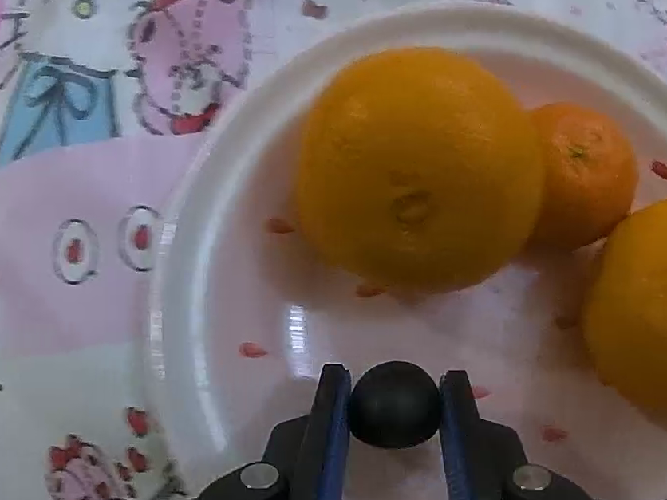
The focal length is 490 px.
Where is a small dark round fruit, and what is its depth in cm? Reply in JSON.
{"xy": [395, 404], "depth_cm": 10.9}
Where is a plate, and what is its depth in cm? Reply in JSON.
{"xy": [249, 314], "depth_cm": 12.9}
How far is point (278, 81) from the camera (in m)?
0.127
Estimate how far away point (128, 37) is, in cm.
13.5
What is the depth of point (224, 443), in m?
0.111
